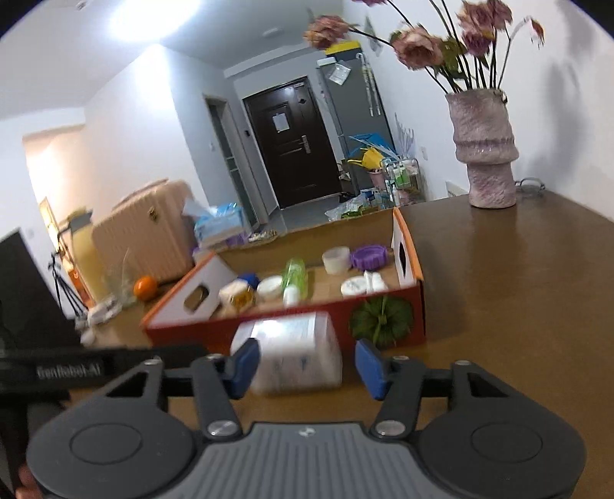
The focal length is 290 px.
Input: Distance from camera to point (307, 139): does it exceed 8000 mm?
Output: No
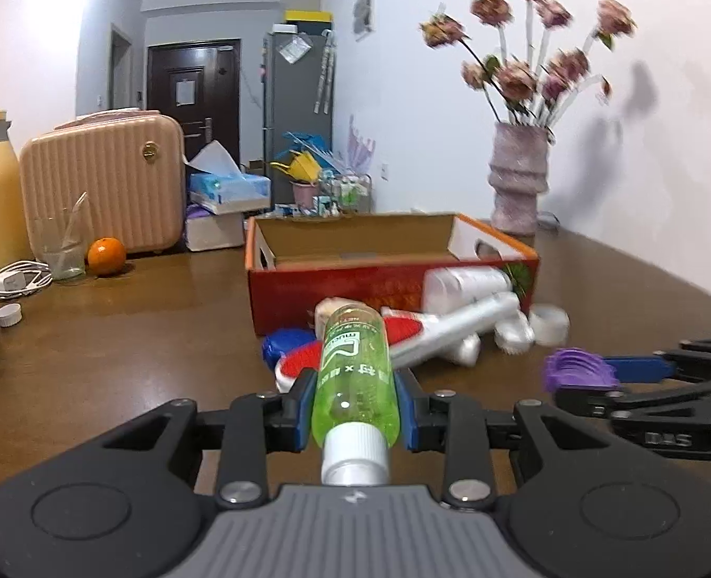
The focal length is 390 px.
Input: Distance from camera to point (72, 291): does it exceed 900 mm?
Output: No
